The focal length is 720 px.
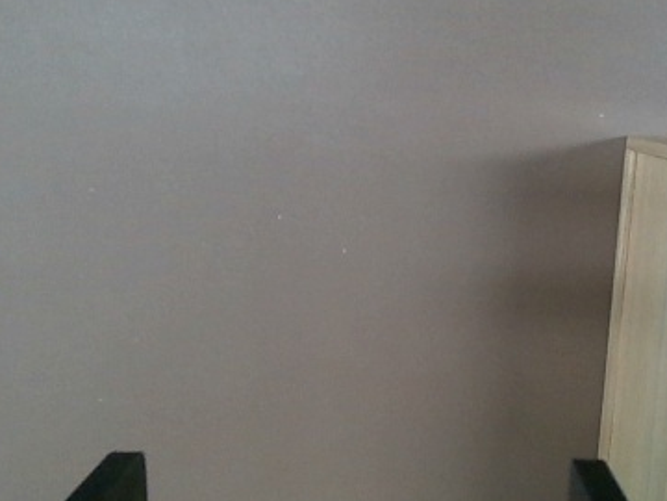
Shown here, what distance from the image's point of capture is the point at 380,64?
0.621m

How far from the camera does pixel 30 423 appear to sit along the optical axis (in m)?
0.726

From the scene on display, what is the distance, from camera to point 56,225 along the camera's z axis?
68.1 centimetres

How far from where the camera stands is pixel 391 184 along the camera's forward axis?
0.642 m

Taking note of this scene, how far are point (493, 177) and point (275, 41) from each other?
226 mm

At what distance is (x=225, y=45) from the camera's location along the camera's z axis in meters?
0.631

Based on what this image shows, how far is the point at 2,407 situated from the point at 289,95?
1.342 feet

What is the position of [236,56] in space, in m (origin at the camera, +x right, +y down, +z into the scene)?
(-0.084, -0.169, 0.632)

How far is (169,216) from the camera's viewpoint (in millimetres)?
669

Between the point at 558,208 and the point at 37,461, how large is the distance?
0.555m

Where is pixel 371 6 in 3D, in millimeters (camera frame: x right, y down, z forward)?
(33, -210, 611)

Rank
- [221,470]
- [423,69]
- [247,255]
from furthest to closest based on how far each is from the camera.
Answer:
[221,470] → [247,255] → [423,69]

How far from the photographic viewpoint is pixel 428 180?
638mm

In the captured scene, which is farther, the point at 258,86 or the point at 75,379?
the point at 75,379

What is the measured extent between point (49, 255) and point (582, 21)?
1.719ft

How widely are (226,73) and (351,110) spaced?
0.113 meters

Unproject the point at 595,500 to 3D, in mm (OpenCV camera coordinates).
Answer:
(48, 46, 128)

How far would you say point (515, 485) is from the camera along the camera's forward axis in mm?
691

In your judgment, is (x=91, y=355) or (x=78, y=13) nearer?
(x=78, y=13)

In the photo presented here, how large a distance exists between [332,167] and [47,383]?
344 mm

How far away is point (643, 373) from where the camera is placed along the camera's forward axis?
22.14 inches

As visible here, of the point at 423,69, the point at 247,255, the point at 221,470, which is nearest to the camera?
the point at 423,69
